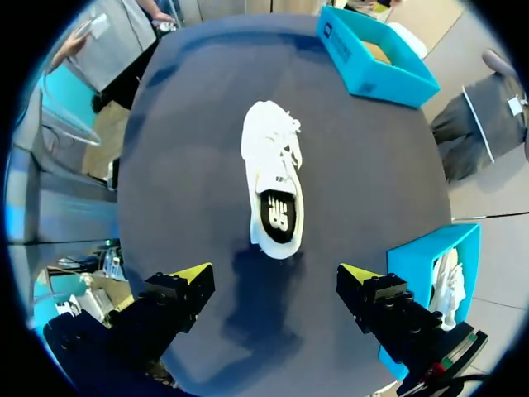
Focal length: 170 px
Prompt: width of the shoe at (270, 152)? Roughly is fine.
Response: 0.07 m

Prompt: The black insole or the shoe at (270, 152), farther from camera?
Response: The black insole

